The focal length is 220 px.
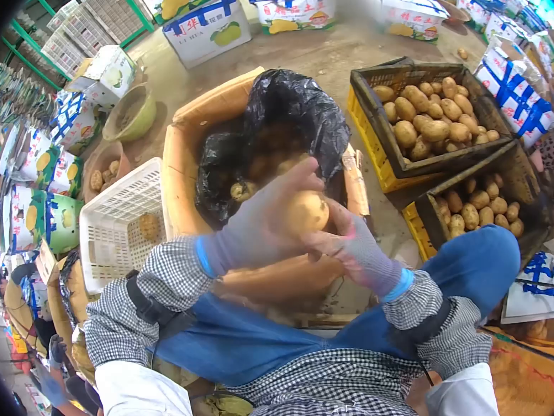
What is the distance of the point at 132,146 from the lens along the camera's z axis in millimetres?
1066

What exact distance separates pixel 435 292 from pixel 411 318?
50 millimetres

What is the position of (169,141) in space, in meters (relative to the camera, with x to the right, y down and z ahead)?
(-0.290, -0.178, 0.519)

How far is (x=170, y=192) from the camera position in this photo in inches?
18.72

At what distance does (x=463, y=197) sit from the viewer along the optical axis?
0.611 metres

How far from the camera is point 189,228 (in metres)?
0.477

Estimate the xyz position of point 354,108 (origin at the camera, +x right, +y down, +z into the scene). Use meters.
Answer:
(0.303, -0.398, 0.767)

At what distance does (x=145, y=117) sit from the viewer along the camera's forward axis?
93.8cm

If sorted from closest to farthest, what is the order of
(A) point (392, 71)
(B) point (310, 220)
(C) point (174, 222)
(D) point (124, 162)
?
1. (B) point (310, 220)
2. (C) point (174, 222)
3. (A) point (392, 71)
4. (D) point (124, 162)

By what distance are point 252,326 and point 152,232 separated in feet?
2.197

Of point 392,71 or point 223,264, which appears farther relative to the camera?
point 392,71

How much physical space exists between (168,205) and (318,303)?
54.7cm

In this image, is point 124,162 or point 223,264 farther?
point 124,162

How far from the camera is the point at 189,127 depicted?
22.82 inches

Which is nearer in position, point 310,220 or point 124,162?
point 310,220

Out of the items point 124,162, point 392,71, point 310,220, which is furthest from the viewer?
point 124,162

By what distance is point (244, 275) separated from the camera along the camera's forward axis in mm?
387

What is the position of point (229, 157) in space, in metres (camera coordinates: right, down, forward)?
(-0.139, -0.145, 0.614)

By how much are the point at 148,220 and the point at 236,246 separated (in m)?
0.765

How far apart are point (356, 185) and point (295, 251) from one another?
0.668ft

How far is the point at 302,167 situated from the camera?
0.760ft

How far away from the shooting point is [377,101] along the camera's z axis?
1.901ft

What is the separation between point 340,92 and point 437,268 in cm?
90.6
